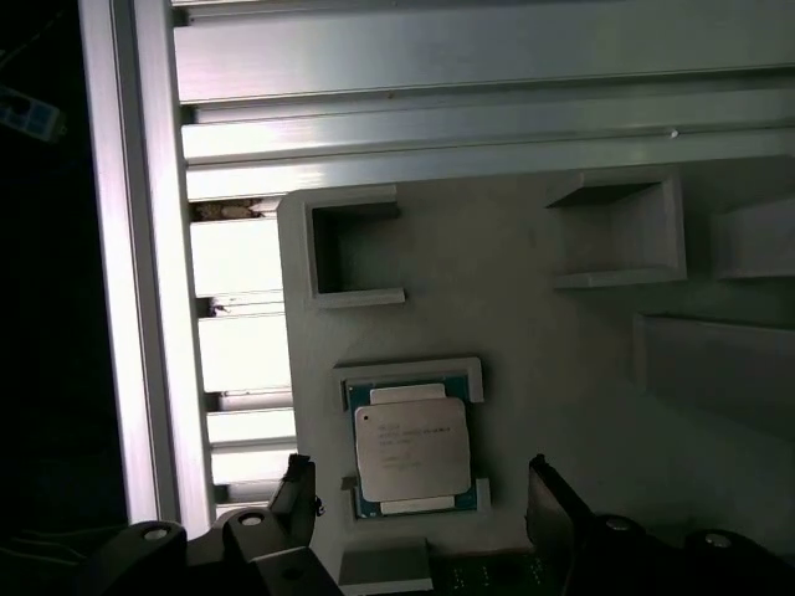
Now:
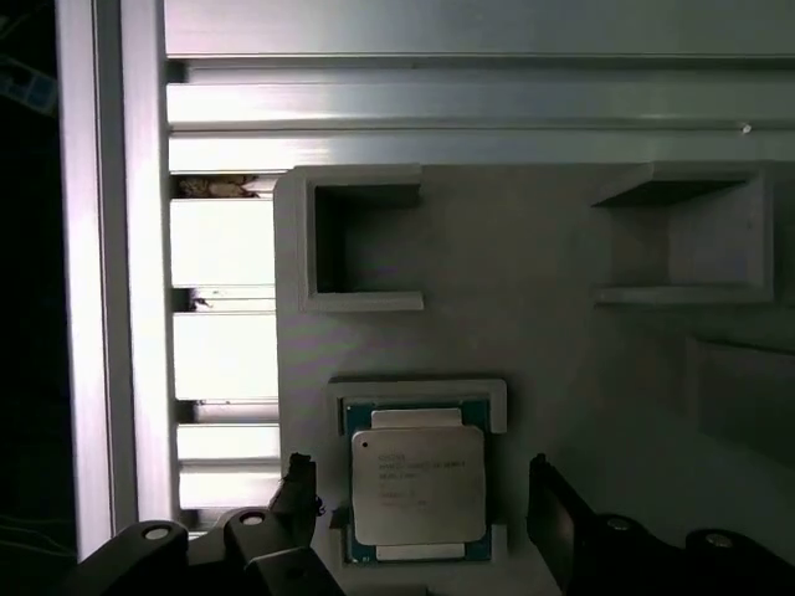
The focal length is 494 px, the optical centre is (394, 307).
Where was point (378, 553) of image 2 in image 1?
[382, 508]
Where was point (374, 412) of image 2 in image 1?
[372, 391]
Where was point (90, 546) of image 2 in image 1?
[139, 521]
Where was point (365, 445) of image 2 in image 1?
[366, 418]
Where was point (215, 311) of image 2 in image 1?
[233, 315]
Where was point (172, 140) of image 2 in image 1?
[188, 173]
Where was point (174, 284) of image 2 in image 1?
[197, 295]
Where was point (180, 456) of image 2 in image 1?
[211, 440]
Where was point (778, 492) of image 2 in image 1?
[718, 439]
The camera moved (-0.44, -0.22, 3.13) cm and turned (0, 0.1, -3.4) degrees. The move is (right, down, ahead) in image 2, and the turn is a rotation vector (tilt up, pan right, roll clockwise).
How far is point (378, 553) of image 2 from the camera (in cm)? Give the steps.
In image 1: (382, 508)
Lens distortion: small
Without the rotation = (382, 508) rotated by (0, -0.1, 3.4) degrees = (369, 507)
Disparity in y = 507 - 553 = -46 px
Pixels from centre = 507 - 307 = 200 px
Depth = (focal length * move down - pixels from centre * move ahead) / disparity = (494 * (-0.22) - 200 * 3.13) / (-46) = (-108.68 - 626) / (-46) = -734.68 / (-46) = 16.0 cm
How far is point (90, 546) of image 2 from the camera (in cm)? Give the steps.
In image 1: (139, 521)
Lens distortion: small
Without the rotation = (139, 521) rotated by (0, -0.1, 3.4) degrees = (126, 506)
Disparity in y = 506 - 546 = -40 px
Pixels from centre = 506 - 307 = 199 px
Depth = (focal length * move down - pixels from centre * move ahead) / disparity = (494 * (-0.22) - 199 * 3.13) / (-40) = (-108.68 - 622.87) / (-40) = -731.55 / (-40) = 18.3 cm
